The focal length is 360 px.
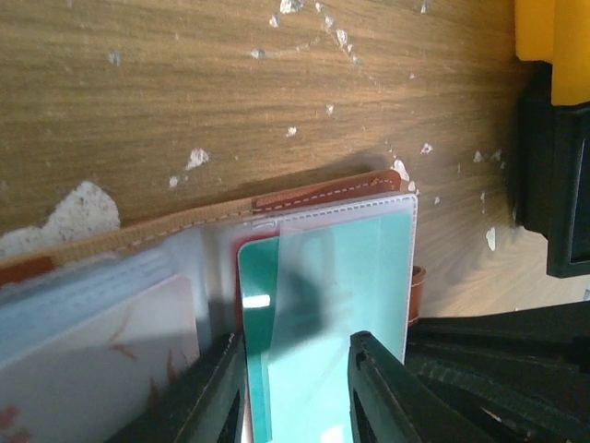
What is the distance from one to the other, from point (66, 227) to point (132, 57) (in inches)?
1.32

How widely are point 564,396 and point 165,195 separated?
12.1 cm

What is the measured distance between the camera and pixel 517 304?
0.289 meters

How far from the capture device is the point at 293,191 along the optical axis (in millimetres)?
95

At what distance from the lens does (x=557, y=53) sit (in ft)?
0.445

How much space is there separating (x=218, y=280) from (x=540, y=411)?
0.326 feet

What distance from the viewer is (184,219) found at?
0.255 ft

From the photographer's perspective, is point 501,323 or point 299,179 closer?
point 299,179

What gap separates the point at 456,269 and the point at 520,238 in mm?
96

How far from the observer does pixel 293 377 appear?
0.101 metres

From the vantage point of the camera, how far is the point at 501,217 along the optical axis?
21.6 centimetres

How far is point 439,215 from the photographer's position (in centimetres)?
16.1

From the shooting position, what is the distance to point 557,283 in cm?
37.6

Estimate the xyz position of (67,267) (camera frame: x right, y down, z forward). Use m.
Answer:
(-0.039, 0.007, 0.061)

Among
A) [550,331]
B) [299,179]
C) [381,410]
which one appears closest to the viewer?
[381,410]

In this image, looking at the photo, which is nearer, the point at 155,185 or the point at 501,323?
the point at 155,185

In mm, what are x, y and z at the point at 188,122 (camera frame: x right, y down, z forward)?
(-22, -22, 76)

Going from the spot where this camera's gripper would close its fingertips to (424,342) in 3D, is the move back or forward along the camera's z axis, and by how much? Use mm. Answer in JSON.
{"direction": "forward", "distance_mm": 40}

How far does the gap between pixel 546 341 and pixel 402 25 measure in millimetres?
114

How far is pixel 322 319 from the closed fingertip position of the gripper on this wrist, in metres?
0.012

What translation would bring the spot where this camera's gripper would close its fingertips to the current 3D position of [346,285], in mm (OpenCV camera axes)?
(14, -17, 8)

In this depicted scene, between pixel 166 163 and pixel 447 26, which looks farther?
pixel 447 26

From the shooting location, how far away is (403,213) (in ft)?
0.356

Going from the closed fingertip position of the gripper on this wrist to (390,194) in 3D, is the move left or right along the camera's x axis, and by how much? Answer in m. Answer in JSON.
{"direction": "right", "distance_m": 0.029}

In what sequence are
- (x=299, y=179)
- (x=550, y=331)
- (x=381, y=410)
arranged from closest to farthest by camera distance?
(x=381, y=410), (x=299, y=179), (x=550, y=331)

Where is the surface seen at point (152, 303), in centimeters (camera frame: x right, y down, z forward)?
(-2.6, 1.4, 6.6)

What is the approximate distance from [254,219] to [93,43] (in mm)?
46
